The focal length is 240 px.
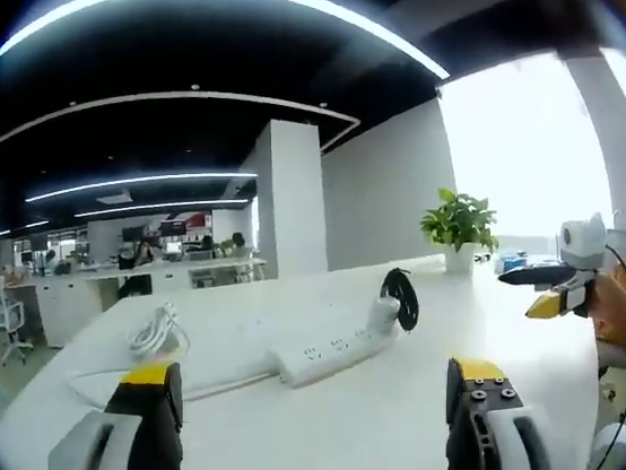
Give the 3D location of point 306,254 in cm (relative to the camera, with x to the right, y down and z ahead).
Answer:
(-7.8, 24.8, 299.9)

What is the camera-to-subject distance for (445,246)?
897 mm

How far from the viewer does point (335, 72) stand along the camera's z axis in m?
2.191

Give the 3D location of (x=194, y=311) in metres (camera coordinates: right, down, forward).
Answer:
(-0.327, 0.206, 0.579)

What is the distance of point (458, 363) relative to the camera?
0.089 metres

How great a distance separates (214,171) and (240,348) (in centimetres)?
470.5

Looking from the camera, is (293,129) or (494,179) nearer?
(494,179)

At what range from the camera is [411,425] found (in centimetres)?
15.3

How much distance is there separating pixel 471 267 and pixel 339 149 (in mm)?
3284

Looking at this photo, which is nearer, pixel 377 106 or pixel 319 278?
pixel 319 278

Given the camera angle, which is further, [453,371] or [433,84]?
[433,84]

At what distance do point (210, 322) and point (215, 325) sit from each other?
29 mm

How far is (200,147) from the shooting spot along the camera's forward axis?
353.8cm

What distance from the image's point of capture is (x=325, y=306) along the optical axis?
0.585 m

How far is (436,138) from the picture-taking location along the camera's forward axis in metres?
2.268

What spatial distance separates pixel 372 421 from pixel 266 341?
0.852ft

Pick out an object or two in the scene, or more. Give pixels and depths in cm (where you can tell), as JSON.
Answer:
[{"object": "potted plant", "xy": [459, 227], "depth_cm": 84.1}, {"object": "coiled black cable", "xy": [401, 297]}, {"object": "white power strip", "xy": [332, 350], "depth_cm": 29.3}]

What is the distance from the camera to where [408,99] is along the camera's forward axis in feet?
8.229
